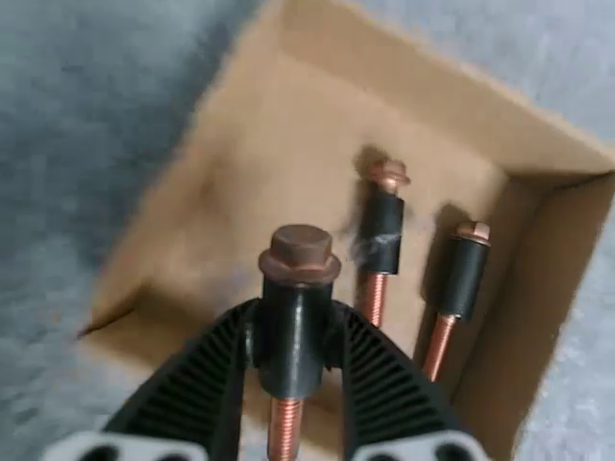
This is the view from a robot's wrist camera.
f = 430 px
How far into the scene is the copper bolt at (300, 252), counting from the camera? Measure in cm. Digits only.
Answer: 10.8
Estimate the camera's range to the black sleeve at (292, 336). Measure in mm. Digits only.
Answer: 112
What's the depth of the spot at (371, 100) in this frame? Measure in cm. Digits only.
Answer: 22.6
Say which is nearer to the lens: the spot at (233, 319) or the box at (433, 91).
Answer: spot at (233, 319)
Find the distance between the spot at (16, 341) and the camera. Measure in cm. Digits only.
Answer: 18.8
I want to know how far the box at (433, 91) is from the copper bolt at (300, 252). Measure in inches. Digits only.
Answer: 4.9
